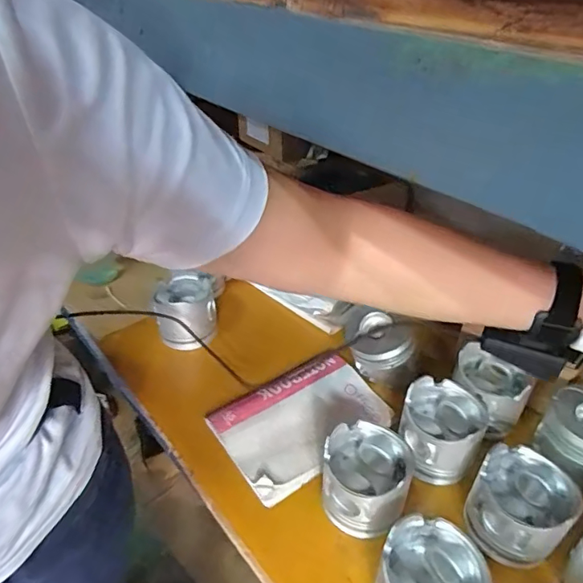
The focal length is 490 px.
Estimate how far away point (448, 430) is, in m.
0.54
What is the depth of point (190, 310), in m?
0.71
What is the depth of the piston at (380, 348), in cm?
66.9
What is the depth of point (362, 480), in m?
0.48
